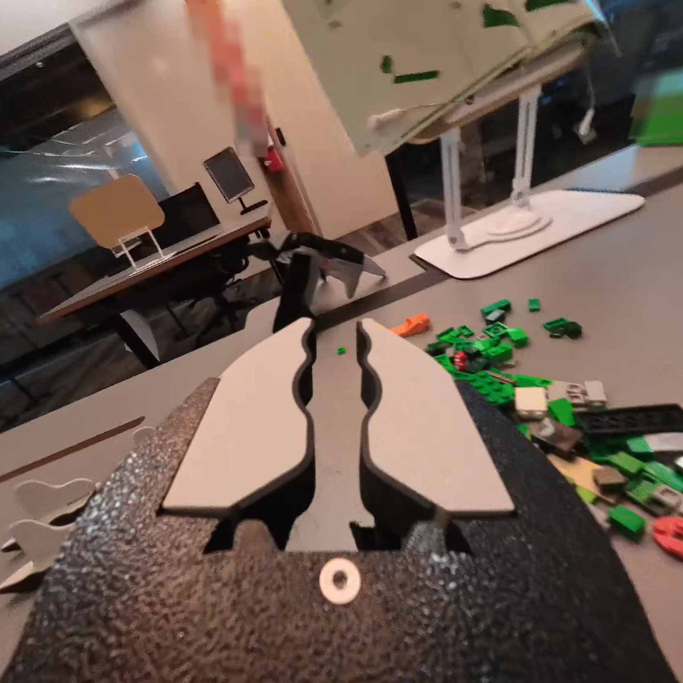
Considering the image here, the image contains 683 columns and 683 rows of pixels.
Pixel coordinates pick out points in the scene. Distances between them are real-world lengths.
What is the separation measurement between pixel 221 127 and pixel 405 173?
6.840ft

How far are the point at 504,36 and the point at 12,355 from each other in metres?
5.547

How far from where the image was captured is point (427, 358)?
104mm

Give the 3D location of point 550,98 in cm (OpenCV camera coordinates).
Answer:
(177.8, -206.2, 292.4)

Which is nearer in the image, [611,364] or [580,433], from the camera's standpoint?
[580,433]

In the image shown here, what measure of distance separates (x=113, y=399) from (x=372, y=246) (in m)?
2.823

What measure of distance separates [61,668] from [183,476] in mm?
29

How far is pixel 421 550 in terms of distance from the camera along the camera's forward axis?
56 millimetres

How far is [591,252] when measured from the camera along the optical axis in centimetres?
33.9

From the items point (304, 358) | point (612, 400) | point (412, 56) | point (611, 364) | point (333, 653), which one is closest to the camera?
point (333, 653)

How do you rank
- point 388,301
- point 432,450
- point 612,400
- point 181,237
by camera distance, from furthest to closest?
point 181,237 > point 388,301 > point 612,400 > point 432,450

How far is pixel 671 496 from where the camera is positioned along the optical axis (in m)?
0.149

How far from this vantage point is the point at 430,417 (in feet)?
0.272

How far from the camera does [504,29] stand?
295 millimetres

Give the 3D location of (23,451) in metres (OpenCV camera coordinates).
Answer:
(-0.490, 0.170, 0.510)

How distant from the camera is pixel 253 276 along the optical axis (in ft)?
12.599

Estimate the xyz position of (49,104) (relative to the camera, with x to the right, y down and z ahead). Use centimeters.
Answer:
(-262.6, -212.4, 302.0)

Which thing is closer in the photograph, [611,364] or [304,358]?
[304,358]

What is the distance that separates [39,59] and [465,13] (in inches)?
167.71

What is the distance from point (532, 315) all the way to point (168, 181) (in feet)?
12.701

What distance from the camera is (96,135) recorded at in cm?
317.0

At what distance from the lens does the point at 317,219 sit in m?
3.731
